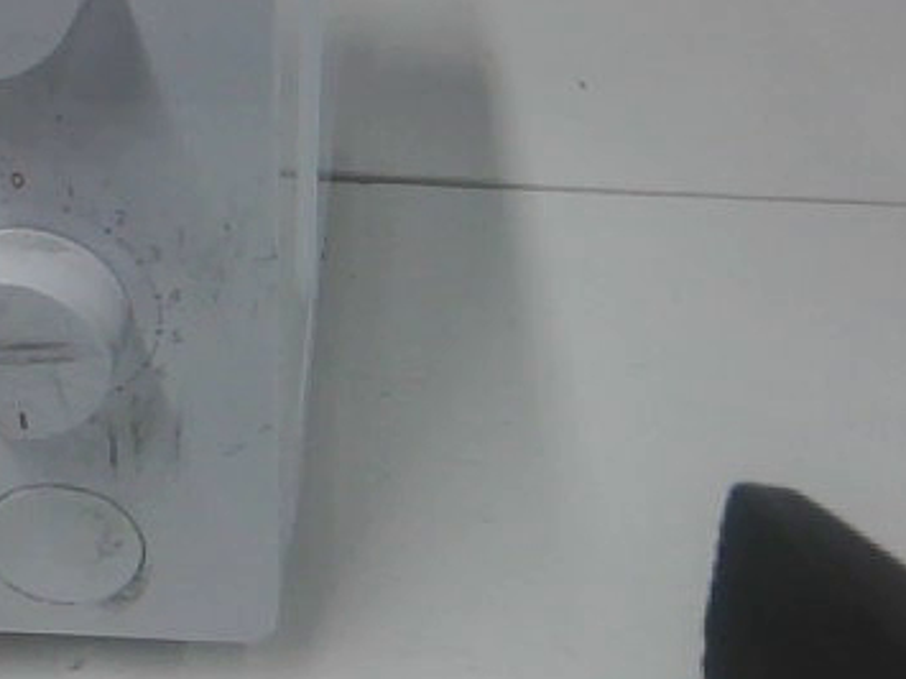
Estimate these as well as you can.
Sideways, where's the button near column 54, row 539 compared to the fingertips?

Probably 5.8 centimeters left.

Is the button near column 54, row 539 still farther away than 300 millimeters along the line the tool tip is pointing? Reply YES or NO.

NO.

